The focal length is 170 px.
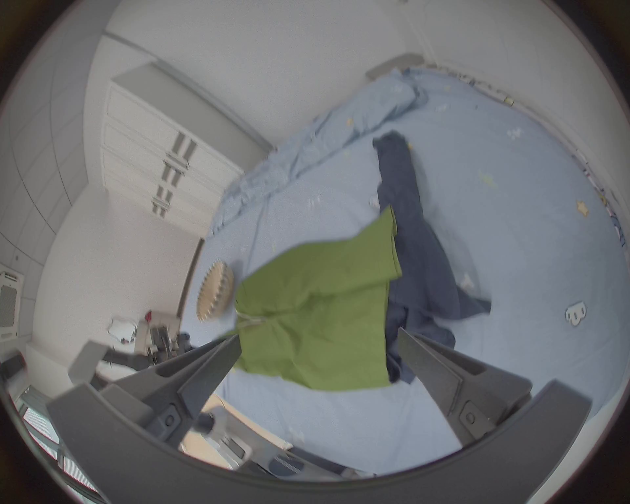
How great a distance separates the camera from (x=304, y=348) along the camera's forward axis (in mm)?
325

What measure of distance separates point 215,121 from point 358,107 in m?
1.335

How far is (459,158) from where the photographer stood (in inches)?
11.12

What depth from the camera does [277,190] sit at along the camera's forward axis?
30.03 inches

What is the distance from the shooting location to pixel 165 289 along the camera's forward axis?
2.520 meters

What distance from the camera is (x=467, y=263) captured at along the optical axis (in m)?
0.218

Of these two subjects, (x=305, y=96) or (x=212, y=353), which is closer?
(x=212, y=353)

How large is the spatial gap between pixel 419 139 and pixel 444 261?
389 mm

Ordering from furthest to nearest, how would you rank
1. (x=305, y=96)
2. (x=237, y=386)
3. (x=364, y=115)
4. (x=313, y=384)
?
(x=305, y=96), (x=364, y=115), (x=237, y=386), (x=313, y=384)

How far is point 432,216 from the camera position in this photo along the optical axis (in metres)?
0.287

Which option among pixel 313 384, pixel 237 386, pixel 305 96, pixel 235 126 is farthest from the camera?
pixel 235 126

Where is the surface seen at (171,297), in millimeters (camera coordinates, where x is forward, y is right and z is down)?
(2563, -2706, 838)

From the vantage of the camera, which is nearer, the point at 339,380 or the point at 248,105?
the point at 339,380

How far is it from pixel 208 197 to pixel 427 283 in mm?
1947

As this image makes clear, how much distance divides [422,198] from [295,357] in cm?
43.6

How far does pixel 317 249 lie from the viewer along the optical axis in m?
0.421

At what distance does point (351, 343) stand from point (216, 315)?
0.536 m

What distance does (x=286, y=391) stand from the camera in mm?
318

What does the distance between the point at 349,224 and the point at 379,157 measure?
0.655 ft

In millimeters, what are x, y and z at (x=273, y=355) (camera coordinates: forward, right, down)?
(364, -98, 245)

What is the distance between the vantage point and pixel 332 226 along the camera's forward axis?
0.446m

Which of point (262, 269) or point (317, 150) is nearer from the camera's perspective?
point (262, 269)

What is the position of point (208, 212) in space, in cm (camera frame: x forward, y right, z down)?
(177.6, -124.7, -46.7)
